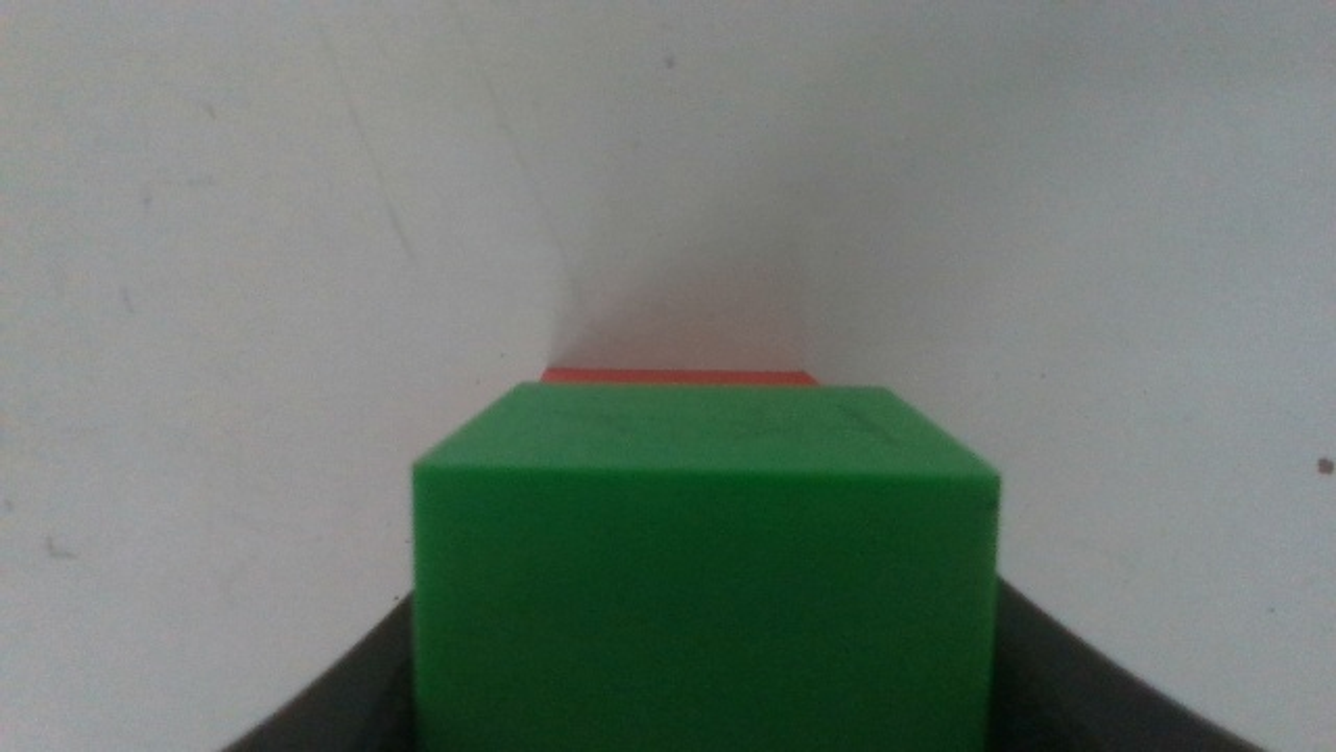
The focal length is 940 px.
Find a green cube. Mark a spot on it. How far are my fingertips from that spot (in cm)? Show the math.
Where the fingertips would meet: pixel (698, 623), depth ≈ 11.9 cm
Green cube: pixel (706, 550), depth ≈ 8.7 cm
Forward = object depth - fingertip depth = 8.7 - 11.9 = -3.2 cm
Right of the fingertips ≈ 0.0 cm
Down from the fingertips ≈ -1.5 cm
Distance = √(forward² + right² + down²) = √((-3.2)² + 0.0² + (-1.5)²) = 3.5 cm
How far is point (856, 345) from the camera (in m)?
0.18
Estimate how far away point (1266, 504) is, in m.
0.18
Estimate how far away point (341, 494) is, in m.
0.17
